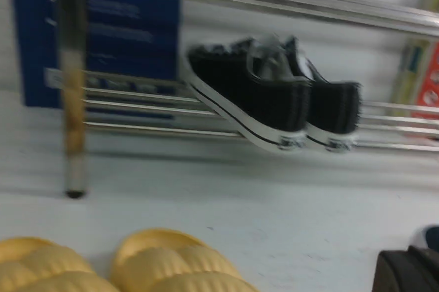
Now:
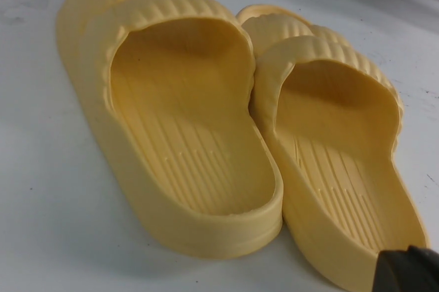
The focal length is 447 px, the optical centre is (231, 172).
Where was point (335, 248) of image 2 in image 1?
out of view
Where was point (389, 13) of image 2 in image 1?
[264, 180]
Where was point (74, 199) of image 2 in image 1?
out of view
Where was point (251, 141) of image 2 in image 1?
out of view
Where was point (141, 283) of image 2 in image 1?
out of view
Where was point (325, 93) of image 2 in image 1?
out of view
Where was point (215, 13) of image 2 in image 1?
out of view
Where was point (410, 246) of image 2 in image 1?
on the gripper
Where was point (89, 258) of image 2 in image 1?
out of view
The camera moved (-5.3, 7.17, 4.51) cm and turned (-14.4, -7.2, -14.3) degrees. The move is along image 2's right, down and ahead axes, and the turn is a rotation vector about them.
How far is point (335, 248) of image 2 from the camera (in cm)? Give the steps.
Same point in image 1: out of view, so can't triangulate
Estimated depth ≈ 22.5 cm
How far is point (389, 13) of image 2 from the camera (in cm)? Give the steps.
Same point in image 1: (264, 180)
Lens distortion: small
With the camera's turn undone = (264, 180) rotated by (14.4, 7.2, 14.3) degrees = (334, 82)
Disparity in y = 82 − 13 = 69 px
Pixels from centre = 82 − 172 = -90 px
Depth = (focal length × move down − pixels from centre × move ahead) ÷ disparity = (447 × 7.17 − (-90) × 4.51) ÷ 69 = (3204.99 − (-405.9)) ÷ 69 = 3610.89 ÷ 69 = 52.3 cm
